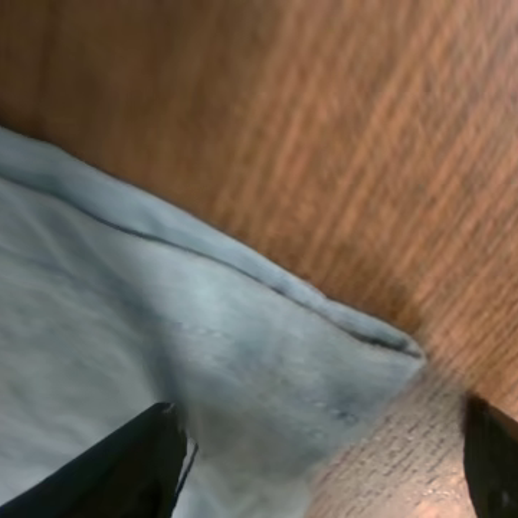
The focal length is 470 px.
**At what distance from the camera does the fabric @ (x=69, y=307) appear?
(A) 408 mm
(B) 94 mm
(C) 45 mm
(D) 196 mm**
(B)

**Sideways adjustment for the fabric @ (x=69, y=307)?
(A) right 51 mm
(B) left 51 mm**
(B)

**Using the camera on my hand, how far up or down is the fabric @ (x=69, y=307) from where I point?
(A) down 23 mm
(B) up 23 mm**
(B)

